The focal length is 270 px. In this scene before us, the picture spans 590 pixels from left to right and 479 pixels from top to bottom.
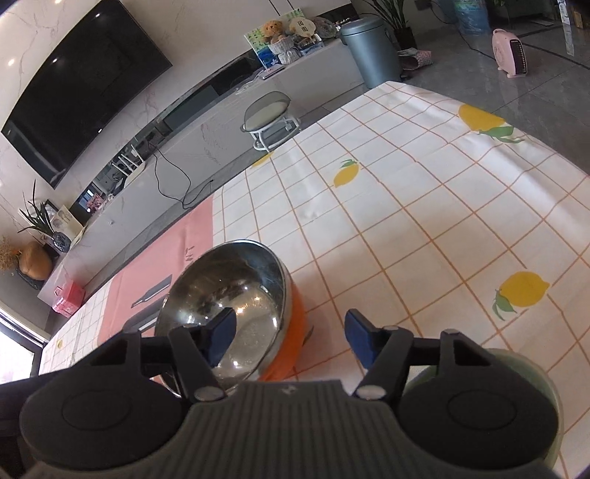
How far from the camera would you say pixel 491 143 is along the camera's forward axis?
0.225 meters

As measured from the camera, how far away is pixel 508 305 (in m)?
0.146

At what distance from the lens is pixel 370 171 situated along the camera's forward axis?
29.6 centimetres

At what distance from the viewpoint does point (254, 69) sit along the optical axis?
1471 mm

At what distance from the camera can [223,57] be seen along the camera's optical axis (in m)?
1.335

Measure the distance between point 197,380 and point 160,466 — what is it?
29mm

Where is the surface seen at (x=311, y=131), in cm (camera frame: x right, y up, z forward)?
(3.3, 19.0, 42.2)

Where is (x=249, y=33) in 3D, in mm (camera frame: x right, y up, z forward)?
(-247, 1269, 1260)

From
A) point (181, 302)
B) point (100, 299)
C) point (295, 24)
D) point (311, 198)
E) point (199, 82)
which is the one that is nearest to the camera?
point (181, 302)

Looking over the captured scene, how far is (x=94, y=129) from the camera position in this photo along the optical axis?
1.284 meters

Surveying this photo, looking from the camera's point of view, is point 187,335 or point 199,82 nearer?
point 187,335

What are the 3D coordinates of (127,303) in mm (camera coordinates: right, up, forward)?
(-276, -93, 402)

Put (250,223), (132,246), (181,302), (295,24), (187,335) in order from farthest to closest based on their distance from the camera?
(132,246) → (295,24) → (250,223) → (181,302) → (187,335)

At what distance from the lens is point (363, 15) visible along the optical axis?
124.0cm

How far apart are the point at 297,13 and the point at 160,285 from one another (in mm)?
1709

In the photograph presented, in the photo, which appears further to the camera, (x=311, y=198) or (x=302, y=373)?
(x=311, y=198)

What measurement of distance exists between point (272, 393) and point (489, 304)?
0.577 feet

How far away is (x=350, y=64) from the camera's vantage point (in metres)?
1.295

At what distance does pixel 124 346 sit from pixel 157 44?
70.18 inches

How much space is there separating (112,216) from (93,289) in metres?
0.591

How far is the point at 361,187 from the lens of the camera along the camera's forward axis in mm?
289

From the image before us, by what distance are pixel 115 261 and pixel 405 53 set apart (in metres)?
2.288

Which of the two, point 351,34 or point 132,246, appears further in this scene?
point 132,246
